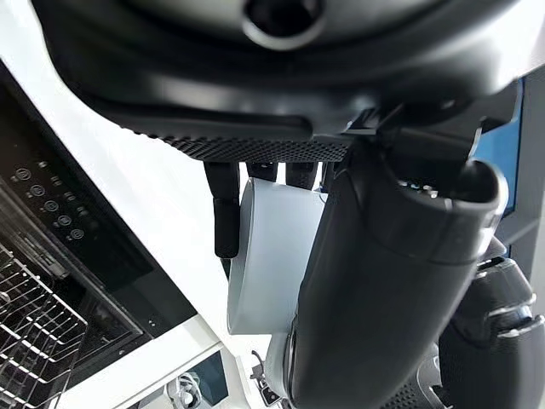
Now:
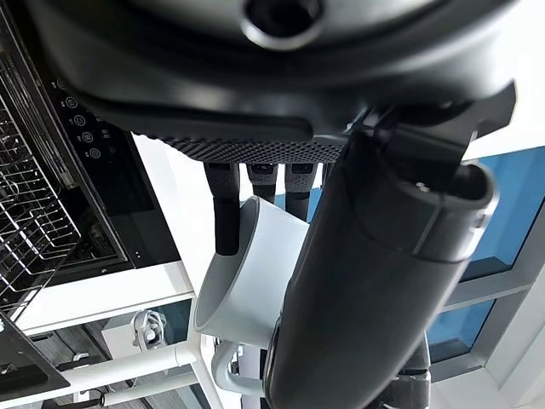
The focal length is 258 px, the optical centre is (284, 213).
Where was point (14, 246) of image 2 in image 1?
[20, 358]
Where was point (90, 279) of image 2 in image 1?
[109, 366]
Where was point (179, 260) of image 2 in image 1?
[196, 314]
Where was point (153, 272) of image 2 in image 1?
[173, 335]
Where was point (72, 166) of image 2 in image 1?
[57, 255]
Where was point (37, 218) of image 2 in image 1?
[36, 321]
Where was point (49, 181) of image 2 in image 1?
[39, 277]
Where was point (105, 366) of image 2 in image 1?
out of view
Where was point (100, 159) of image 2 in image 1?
[85, 238]
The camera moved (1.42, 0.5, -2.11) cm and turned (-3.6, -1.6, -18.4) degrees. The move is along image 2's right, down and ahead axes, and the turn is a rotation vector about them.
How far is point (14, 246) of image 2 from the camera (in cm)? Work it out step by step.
Match in image 1: (20, 358)
Lens distortion: small
Corrected for the turn = (20, 358) rotated by (3.6, 1.6, 18.4) degrees = (12, 250)
Shift in y = 250 − 246 = 4 px, too small to triangulate
Estimated depth ≈ 47.5 cm
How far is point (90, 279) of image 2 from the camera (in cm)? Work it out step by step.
Match in image 1: (109, 366)
Lens distortion: small
Corrected for the turn = (109, 366) rotated by (3.6, 1.6, 18.4) degrees = (89, 284)
Shift in y = 284 − 279 = 5 px, too small to triangulate
Estimated depth ≈ 54.0 cm
